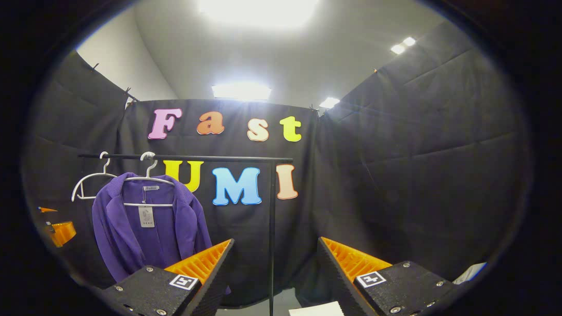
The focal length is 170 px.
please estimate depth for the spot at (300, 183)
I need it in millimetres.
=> 1377 millimetres
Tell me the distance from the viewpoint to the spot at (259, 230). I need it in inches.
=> 44.8 inches
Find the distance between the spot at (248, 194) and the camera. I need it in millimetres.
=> 1205 millimetres
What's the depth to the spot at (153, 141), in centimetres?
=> 109.0 centimetres
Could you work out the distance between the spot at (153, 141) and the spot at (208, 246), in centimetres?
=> 113.9 centimetres
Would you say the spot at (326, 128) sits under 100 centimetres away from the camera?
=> No
